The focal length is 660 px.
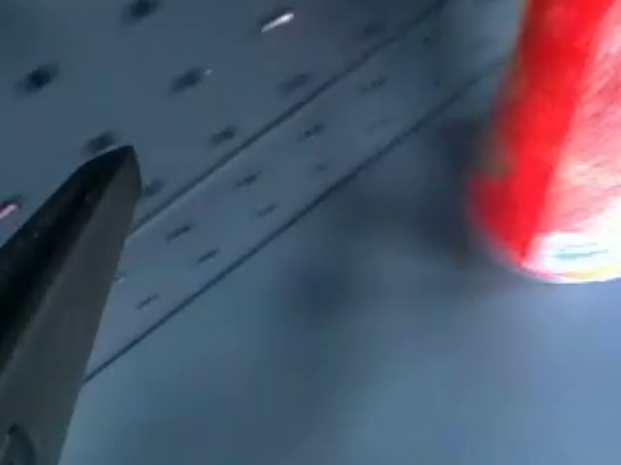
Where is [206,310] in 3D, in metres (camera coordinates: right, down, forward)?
(-0.035, 0.027, 0.228)

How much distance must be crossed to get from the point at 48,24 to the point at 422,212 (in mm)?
135

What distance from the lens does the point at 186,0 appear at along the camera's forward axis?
0.486 ft

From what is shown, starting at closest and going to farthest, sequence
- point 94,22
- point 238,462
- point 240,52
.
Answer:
1. point 94,22
2. point 240,52
3. point 238,462

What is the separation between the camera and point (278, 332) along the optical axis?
0.221m

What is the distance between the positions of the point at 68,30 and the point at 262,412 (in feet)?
0.424

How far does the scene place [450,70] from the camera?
0.229 meters

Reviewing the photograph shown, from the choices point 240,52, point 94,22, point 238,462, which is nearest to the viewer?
point 94,22

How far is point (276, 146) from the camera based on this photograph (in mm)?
205

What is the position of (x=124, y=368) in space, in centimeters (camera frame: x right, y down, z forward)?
(-6.2, 4.6, 22.6)

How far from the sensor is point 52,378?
9.2cm

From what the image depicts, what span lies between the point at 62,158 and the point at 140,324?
0.080 metres

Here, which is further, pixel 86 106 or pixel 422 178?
pixel 422 178

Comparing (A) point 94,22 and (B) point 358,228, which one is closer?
(A) point 94,22

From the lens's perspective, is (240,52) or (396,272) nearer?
(240,52)

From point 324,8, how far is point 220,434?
0.134m

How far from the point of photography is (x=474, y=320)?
8.25 inches

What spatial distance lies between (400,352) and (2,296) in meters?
0.143

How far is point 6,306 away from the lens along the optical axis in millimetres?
90

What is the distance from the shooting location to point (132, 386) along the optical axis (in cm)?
22.3

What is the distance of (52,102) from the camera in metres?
0.147

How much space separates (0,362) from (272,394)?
0.141m

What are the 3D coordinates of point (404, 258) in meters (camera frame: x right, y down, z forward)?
(0.032, 0.009, 0.222)
